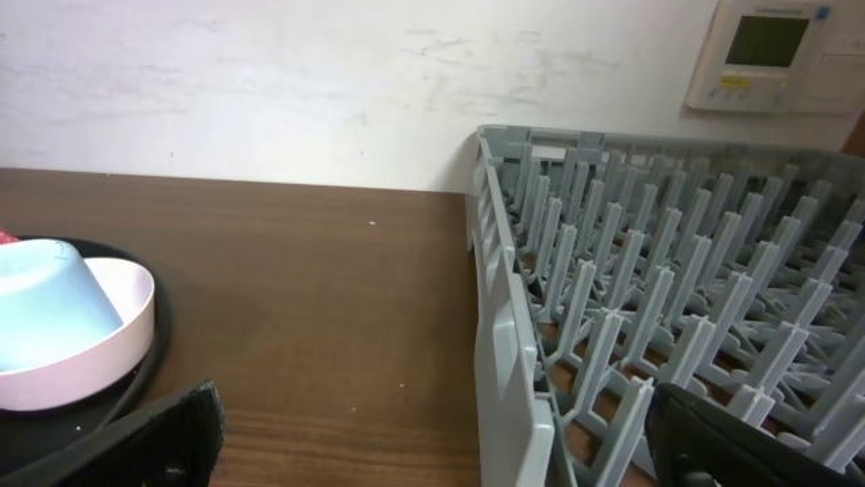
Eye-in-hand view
Operator: In the picture, is moving to the dishwasher rack seen at (731, 283) from the centre a move away from or towards the left edge?
[a] away from
[b] towards
Robot: [a] away from
Operator: I want to add a text label beside the light-blue cup on its side facing the gripper. Should it go to the right or left of the light-blue cup?
[a] left
[b] right
Robot: [b] right
Operator: Mirror this picture across its vertical midline: is the dishwasher rack seen at (731, 283) now left or right of centre?
[a] left
[b] right
Robot: [a] left
